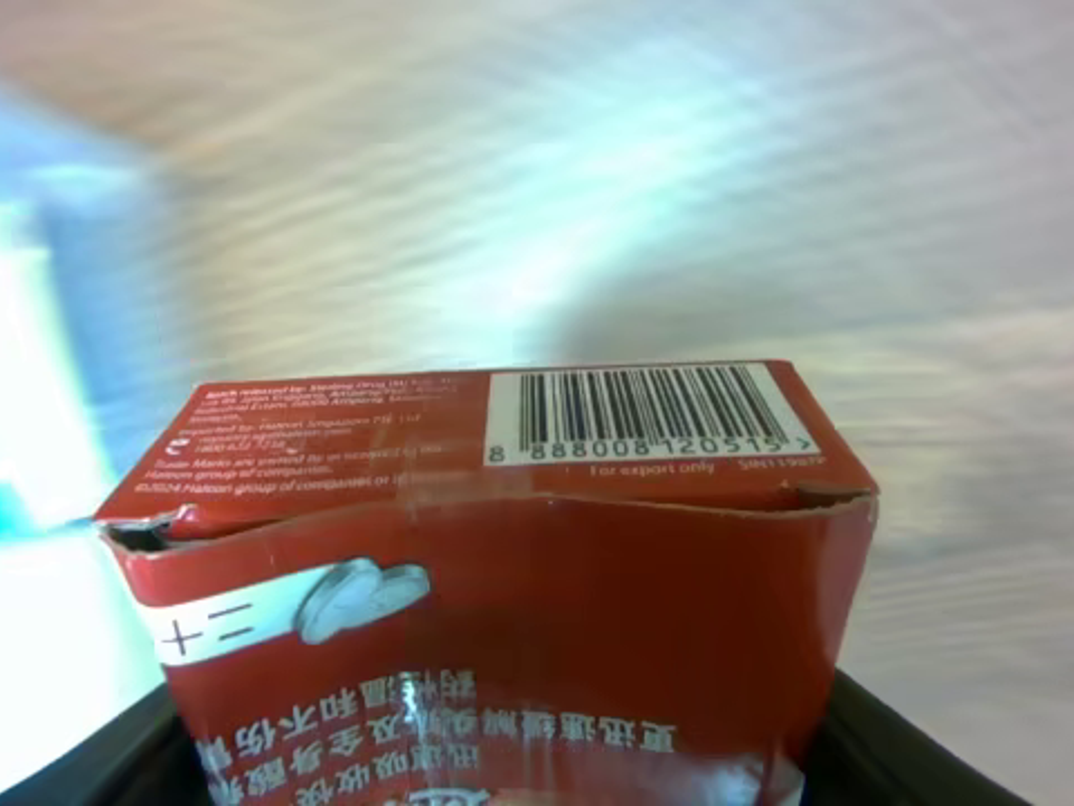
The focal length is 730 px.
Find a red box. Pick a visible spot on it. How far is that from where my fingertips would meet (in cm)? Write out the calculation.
Where the fingertips would meet: at (504, 667), depth ~ 9.5 cm
Red box: at (495, 578), depth ~ 6.1 cm
Forward = object depth - fingertip depth = 6.1 - 9.5 = -3.4 cm
Right of the fingertips ~ -0.1 cm
Down from the fingertips ~ -2.0 cm
Distance = sqrt(forward**2 + right**2 + down**2) = sqrt((-3.4)**2 + (-0.1)**2 + (-2.0)**2) = 3.9 cm
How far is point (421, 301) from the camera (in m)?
0.260
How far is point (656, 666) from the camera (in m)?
0.063
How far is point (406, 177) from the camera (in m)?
0.254
